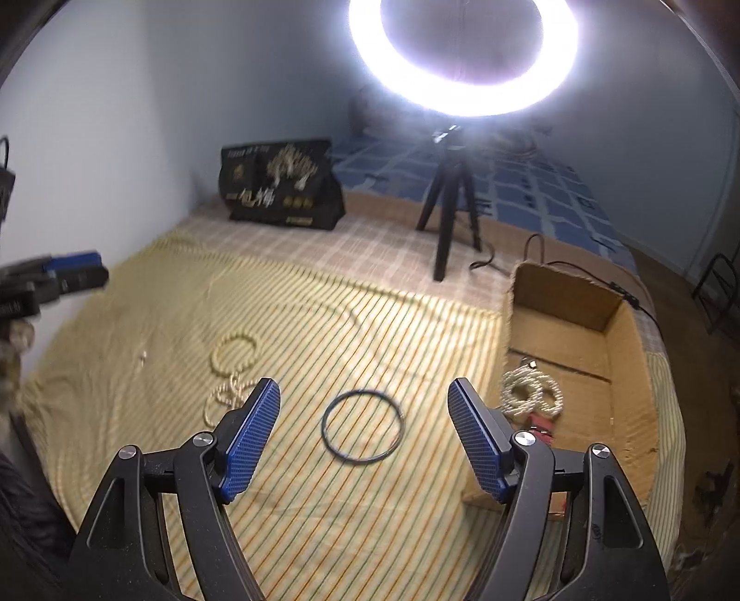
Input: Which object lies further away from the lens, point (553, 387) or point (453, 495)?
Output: The farther one is point (553, 387).
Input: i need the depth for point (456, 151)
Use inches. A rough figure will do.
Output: 12 inches, roughly.
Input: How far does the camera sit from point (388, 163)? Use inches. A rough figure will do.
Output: I'd estimate 30 inches.
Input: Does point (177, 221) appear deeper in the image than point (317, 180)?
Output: yes
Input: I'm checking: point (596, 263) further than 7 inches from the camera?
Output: yes
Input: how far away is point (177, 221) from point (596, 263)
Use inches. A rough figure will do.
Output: 34 inches
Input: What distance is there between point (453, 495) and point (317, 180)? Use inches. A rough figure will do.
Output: I'd say 17 inches.
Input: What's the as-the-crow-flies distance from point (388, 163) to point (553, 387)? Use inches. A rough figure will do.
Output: 29 inches or so.
